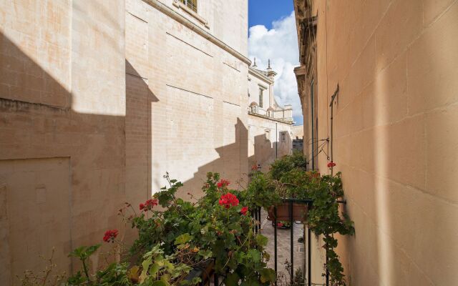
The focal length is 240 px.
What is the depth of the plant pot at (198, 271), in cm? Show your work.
Opposite edges: (188, 273), (213, 273)
True size ≈ 17.6 cm
Size in pixels = 213 − 188 = 25 px
Depth = focal length × true size ÷ size in pixels = 240 × 17.6 ÷ 25 = 169.0 cm
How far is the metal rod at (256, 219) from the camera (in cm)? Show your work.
Opposite edges: (255, 208), (256, 232)
True size ≈ 27.4 cm
Size in pixels = √((256 − 255)² + (232 − 208)²) = 24 px
Depth = focal length × true size ÷ size in pixels = 240 × 27.4 ÷ 24 = 274.0 cm
